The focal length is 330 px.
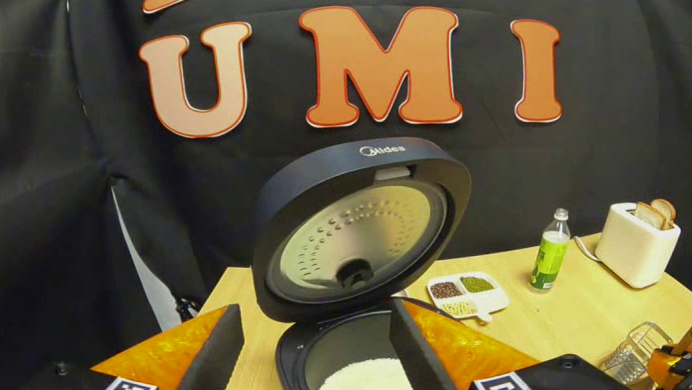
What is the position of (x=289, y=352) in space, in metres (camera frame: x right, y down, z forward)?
(-0.059, 0.205, 0.318)

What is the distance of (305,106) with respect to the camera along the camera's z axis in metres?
0.673

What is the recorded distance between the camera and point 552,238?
1.840ft

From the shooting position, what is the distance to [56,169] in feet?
1.765

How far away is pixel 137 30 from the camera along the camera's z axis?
601 millimetres

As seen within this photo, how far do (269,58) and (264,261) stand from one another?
0.568m

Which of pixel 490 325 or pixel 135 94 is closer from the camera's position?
pixel 490 325

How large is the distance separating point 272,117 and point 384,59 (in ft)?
0.962

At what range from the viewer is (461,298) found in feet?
1.997

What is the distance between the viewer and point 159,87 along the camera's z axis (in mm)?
662

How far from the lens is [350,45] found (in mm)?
618

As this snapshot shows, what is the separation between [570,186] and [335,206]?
80.0 centimetres

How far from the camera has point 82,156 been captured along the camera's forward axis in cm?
64.2

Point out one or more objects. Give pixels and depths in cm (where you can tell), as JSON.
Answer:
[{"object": "lid", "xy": [360, 228], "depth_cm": 30.1}, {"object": "chopstick holder", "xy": [630, 354]}]

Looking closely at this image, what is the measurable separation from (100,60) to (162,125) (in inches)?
12.36

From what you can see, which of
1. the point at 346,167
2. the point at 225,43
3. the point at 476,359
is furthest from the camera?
the point at 225,43

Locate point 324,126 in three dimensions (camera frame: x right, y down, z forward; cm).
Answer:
(-4.7, -17.1, 68.6)

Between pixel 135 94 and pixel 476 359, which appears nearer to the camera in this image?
pixel 476 359
